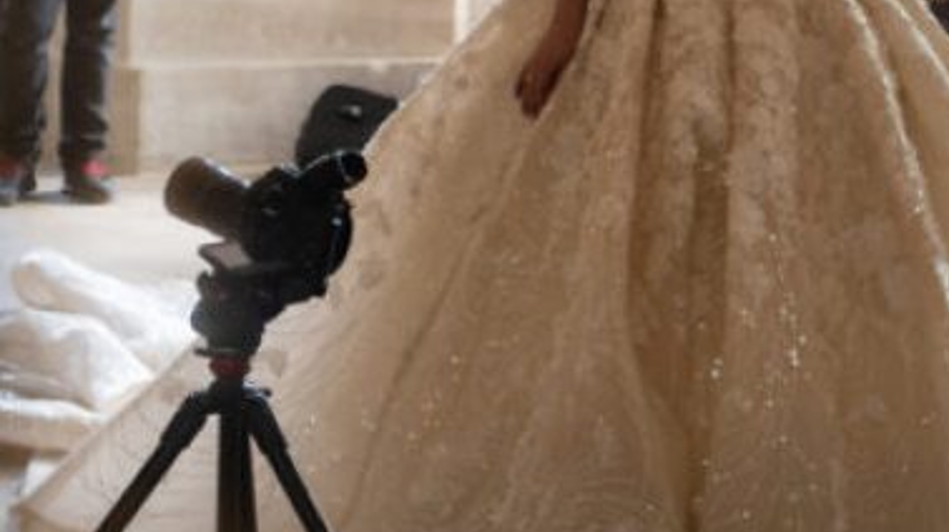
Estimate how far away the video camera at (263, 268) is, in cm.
279.1
